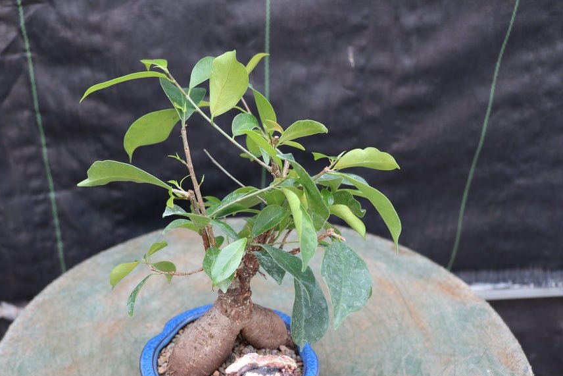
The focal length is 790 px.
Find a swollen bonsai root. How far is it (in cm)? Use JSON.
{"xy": [225, 328], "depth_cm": 70.9}
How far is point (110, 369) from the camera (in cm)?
82.7
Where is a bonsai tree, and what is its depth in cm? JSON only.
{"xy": [259, 213], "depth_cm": 64.1}
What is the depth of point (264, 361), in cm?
69.0
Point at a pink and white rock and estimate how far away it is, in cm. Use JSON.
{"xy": [260, 373], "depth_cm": 68.2}
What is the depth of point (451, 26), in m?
1.058
